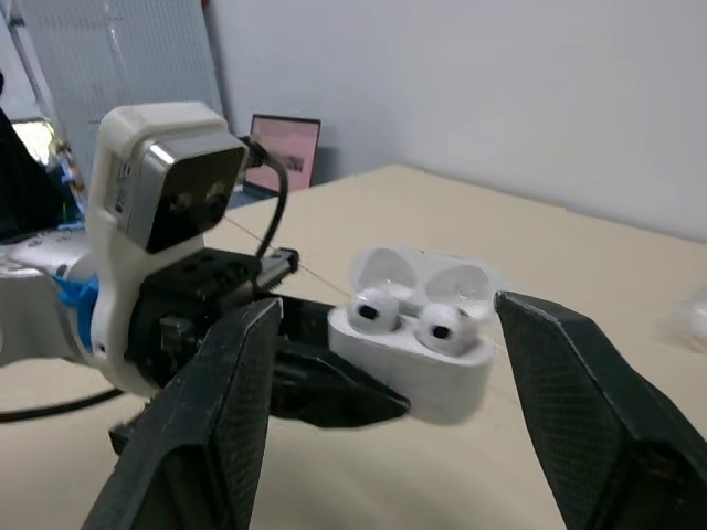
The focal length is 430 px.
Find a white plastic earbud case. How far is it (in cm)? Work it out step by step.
Pixel: (443, 385)
Edge pixels: (400, 394), (428, 253)
Apparent span = sqrt((428 - 400)^2 + (394 - 253)^2) = 144 px
Real span ≈ 4.7 cm
Distance from the camera = focal length * real span / apparent span = 430 * 4.7 / 144 = 14.0 cm
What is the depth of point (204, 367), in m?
0.070
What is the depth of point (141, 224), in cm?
13.6
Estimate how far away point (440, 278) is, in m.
0.144
